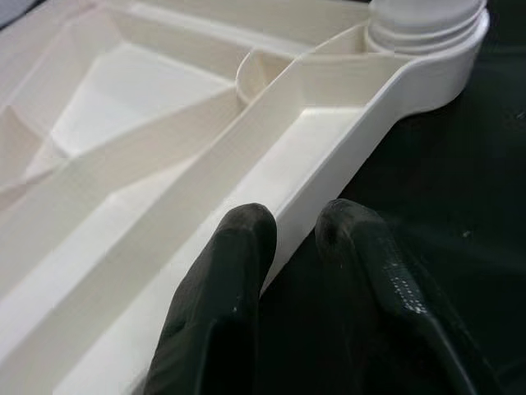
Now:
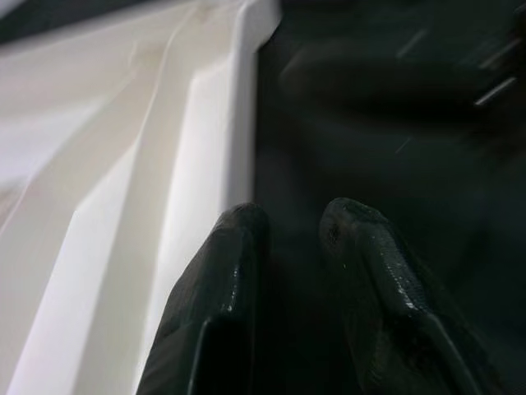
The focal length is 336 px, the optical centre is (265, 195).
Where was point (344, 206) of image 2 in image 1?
on the gripper
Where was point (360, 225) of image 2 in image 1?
on the gripper
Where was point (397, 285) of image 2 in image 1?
on the gripper
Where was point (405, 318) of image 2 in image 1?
on the gripper
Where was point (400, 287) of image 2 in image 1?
on the gripper
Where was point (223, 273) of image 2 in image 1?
on the gripper
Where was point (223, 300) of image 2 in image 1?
on the gripper
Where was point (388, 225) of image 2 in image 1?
on the gripper
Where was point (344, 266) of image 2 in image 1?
on the gripper
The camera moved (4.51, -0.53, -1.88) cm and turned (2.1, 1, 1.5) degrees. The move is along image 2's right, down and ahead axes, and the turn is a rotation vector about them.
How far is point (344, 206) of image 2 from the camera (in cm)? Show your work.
Match in image 1: it moves with the camera, so can't triangulate
Depth ≈ 8.6 cm
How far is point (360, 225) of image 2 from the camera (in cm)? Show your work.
Match in image 1: it moves with the camera, so can't triangulate
Depth ≈ 7.4 cm
